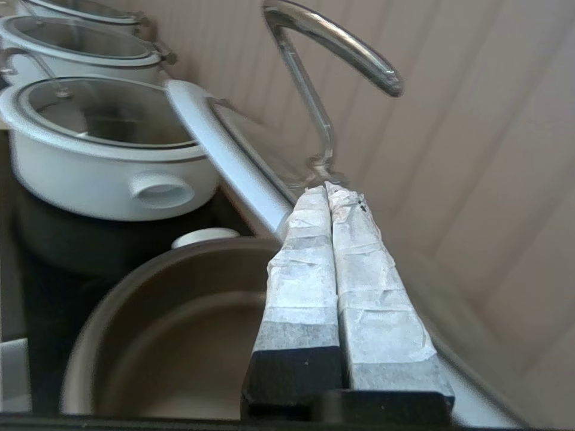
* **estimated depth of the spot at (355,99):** 55.7 cm
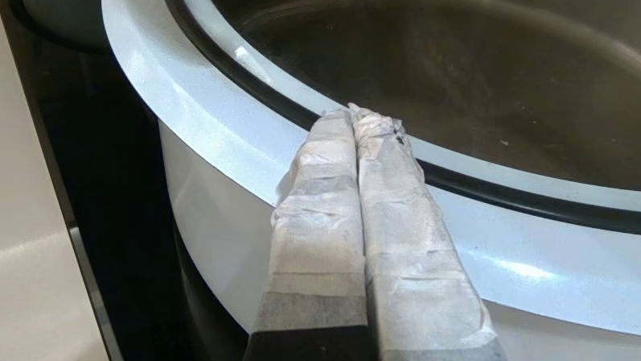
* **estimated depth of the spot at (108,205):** 25.9 cm
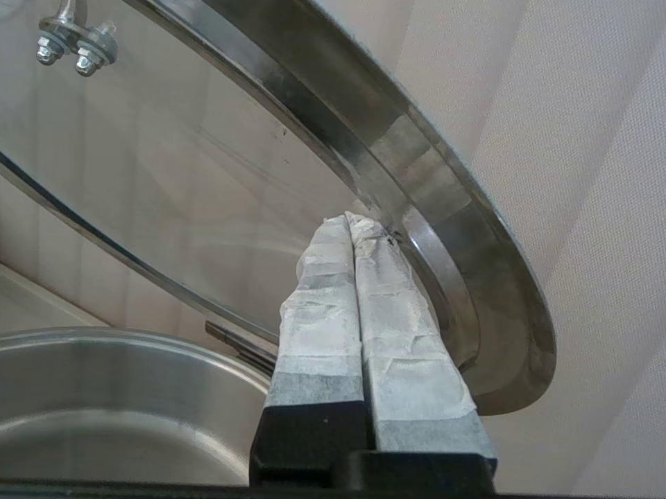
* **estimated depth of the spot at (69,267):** 51.8 cm
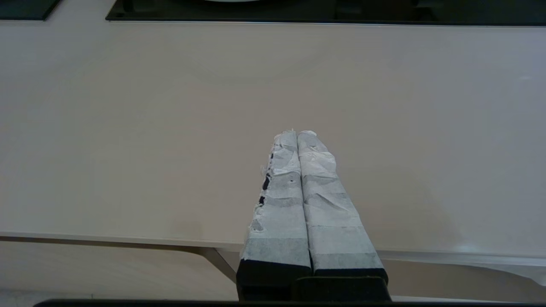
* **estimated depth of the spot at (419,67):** 31.5 cm
